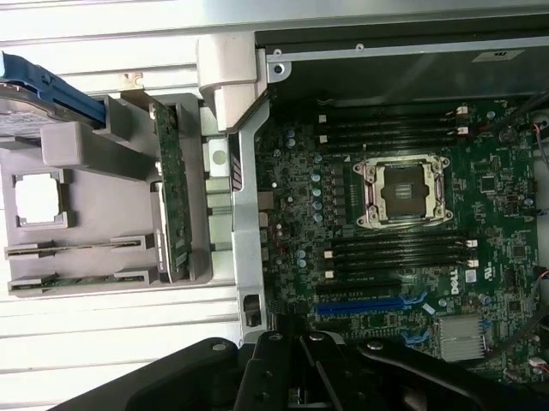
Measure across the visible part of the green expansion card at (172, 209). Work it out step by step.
Physical size: about 15.7 cm
Endpoints: (168, 107), (175, 279)
Size in pixels = sqrt((175 - 168)^2 + (279 - 107)^2) = 172 px
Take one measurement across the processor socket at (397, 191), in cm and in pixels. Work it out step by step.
Physical size: about 8.3 cm
Endpoints: (363, 194), (442, 189)
Size in pixels = sqrt((442 - 363)^2 + (194 - 189)^2) = 79 px
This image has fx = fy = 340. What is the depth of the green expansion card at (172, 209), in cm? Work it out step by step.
Distance from the camera = focal length * physical size / size in pixels = 340 * 15.7 / 172 = 31.0 cm
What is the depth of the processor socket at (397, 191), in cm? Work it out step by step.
Distance from the camera = focal length * physical size / size in pixels = 340 * 8.3 / 79 = 35.7 cm
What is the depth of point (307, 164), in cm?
35.3
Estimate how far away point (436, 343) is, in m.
0.36
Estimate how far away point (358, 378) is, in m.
0.08
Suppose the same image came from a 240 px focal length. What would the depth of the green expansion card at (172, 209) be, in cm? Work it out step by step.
Distance from the camera = focal length * physical size / size in pixels = 240 * 15.7 / 172 = 21.9 cm
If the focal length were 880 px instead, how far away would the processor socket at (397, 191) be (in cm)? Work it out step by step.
Distance from the camera = focal length * physical size / size in pixels = 880 * 8.3 / 79 = 92.5 cm
